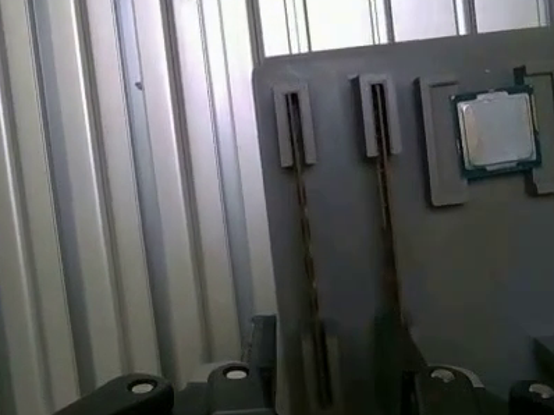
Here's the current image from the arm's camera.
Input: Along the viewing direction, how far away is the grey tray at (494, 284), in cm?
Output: 25.6 cm or so.
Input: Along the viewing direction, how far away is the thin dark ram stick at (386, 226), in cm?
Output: 25.1 cm or so.
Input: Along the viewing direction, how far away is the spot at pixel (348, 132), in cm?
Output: 24.7 cm or so.
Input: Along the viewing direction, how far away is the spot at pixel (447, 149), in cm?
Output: 24.1 cm or so.
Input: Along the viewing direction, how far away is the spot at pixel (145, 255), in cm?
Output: 26.1 cm or so.
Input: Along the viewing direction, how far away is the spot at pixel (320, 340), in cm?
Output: 25.0 cm or so.
